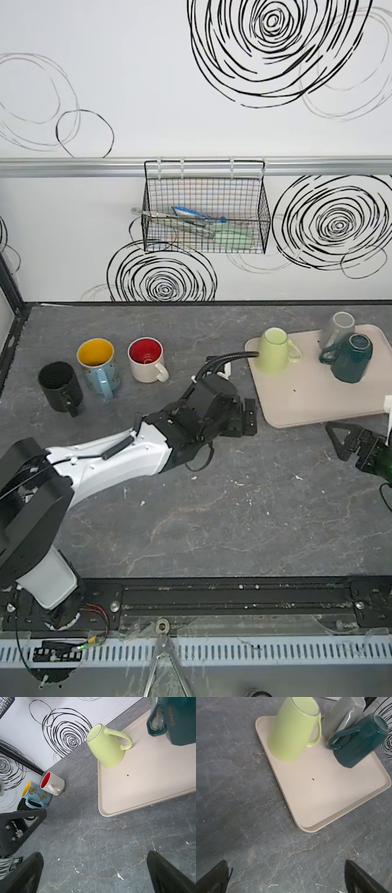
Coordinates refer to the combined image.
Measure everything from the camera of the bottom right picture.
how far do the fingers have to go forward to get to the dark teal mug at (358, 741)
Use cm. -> roughly 25.9 cm
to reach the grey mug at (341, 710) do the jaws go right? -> yes
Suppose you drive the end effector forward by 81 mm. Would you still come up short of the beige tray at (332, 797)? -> yes
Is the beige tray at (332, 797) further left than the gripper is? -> no
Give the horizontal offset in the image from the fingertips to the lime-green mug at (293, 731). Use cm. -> right: 1.1 cm
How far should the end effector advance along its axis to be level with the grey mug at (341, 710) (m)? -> roughly 0.300 m
